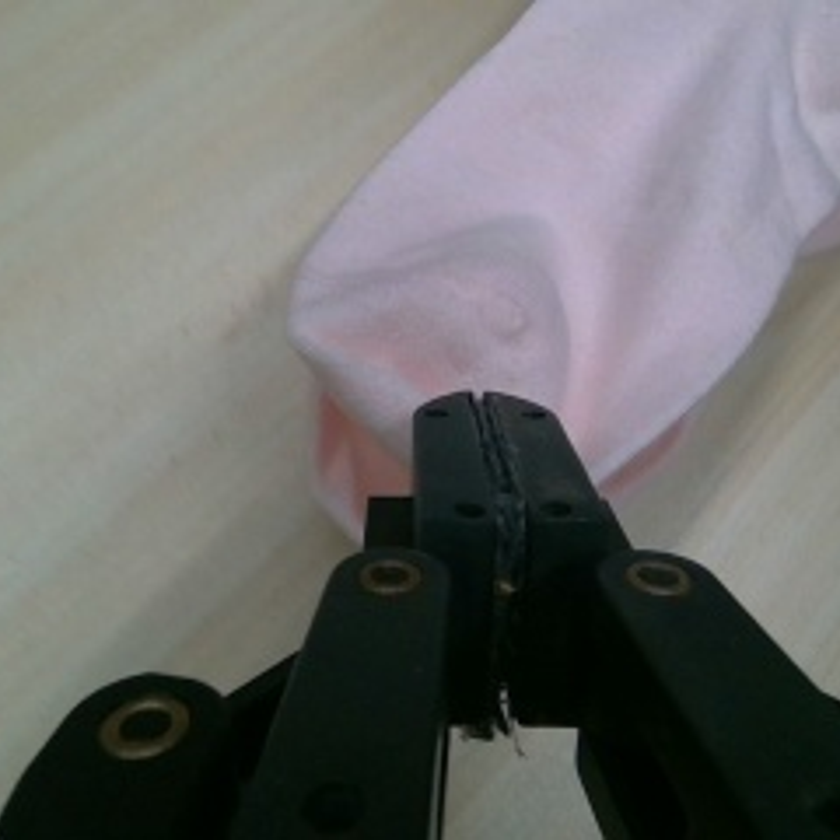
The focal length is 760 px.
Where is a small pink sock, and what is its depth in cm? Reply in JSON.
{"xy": [551, 264], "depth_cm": 14.1}
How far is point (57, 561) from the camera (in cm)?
14.4
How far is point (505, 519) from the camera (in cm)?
8.4
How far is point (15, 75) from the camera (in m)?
0.18
